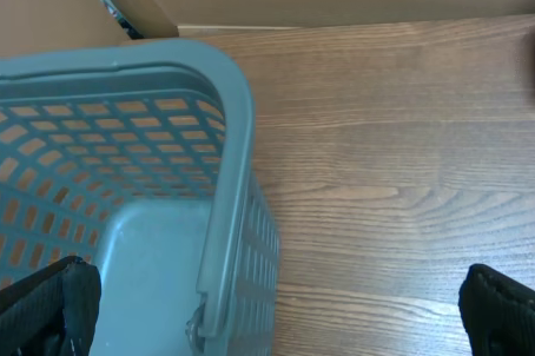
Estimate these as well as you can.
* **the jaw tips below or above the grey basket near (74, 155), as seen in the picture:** below
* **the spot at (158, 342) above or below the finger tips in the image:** below
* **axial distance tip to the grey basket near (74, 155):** 27 centimeters
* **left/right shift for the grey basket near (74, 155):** left by 20 centimeters
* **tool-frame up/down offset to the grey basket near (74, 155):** down by 11 centimeters
